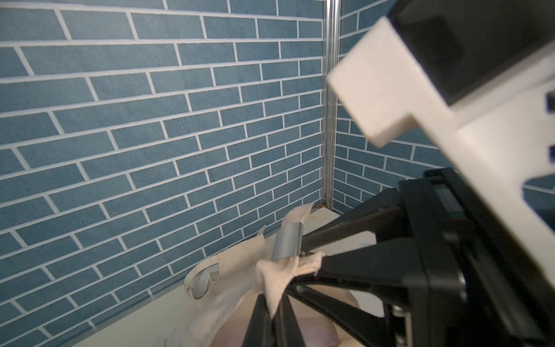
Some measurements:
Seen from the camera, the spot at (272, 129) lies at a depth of 56.5 cm.
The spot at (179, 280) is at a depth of 54.2 cm.
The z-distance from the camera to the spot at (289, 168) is 65.1 cm.
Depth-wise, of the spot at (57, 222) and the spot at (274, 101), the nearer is the spot at (57, 222).
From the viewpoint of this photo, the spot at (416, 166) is 48.9 cm away.
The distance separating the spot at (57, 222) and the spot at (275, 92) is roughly 53.1 cm.
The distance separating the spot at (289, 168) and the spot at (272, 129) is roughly 14.4 cm.
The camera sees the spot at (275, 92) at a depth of 53.2 cm.
